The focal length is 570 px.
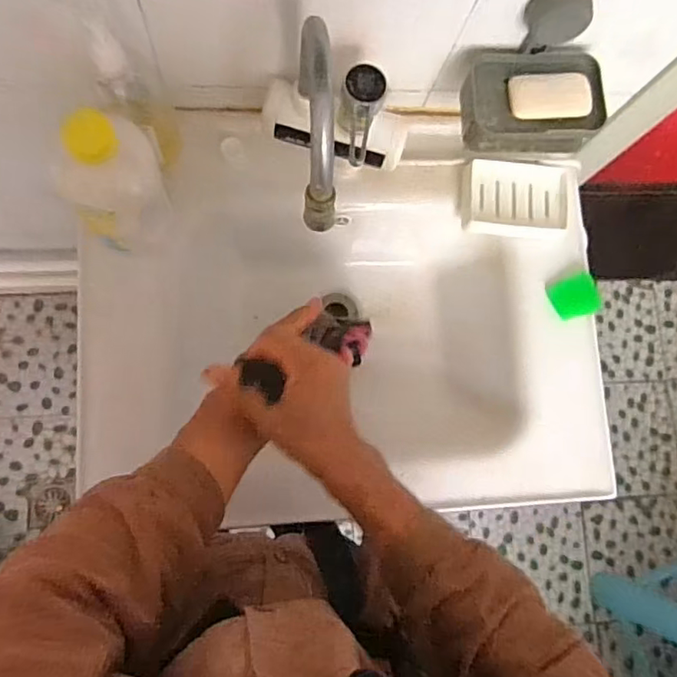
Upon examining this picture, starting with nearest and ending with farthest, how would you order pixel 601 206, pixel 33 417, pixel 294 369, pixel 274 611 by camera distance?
pixel 274 611 → pixel 294 369 → pixel 33 417 → pixel 601 206

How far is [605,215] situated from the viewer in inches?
65.98

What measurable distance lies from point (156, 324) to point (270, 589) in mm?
325

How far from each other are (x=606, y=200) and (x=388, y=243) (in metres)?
1.137

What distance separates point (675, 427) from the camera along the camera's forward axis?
60.61 inches

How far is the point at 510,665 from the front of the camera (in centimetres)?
37.5

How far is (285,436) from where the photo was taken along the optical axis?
42.6 centimetres

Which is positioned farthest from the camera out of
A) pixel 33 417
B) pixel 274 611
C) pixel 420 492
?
pixel 33 417

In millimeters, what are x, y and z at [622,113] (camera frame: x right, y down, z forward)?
(354, -279, 714)

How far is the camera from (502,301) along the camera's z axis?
2.340 ft

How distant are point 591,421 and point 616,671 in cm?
112.5

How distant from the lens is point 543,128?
1.910 feet

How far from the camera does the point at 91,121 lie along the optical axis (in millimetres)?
465

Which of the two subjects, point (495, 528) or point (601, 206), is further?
point (601, 206)

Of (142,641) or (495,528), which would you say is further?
(495,528)

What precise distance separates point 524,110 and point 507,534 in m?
1.156

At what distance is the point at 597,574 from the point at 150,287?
4.500 ft

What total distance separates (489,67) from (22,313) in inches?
49.31

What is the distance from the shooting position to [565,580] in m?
1.447

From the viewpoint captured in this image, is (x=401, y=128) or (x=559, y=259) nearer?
(x=401, y=128)

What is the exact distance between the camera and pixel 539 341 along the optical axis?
0.684 meters

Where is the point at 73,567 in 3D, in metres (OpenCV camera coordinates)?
(-0.161, 0.139, 0.349)

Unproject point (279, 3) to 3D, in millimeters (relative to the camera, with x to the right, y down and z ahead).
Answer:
(-54, -306, 524)
